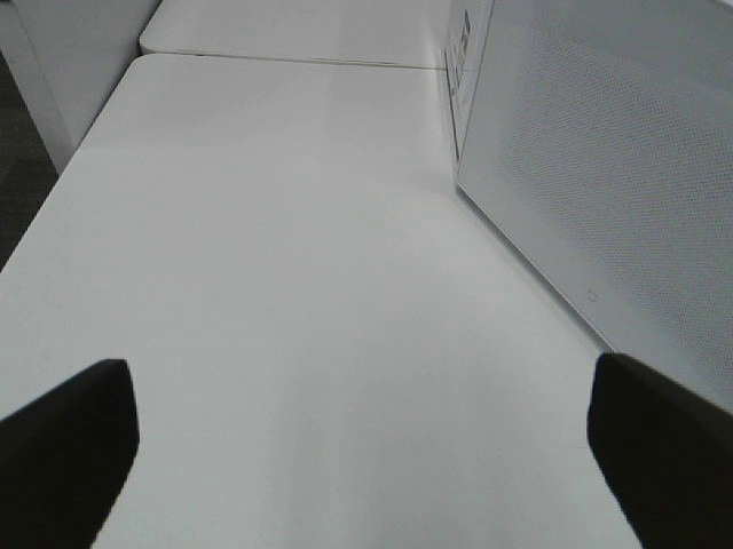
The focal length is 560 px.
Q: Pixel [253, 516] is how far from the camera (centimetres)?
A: 33.6 centimetres
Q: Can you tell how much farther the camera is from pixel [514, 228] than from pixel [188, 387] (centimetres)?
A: 8.5 centimetres
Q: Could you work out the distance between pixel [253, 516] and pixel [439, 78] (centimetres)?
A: 51.3 centimetres
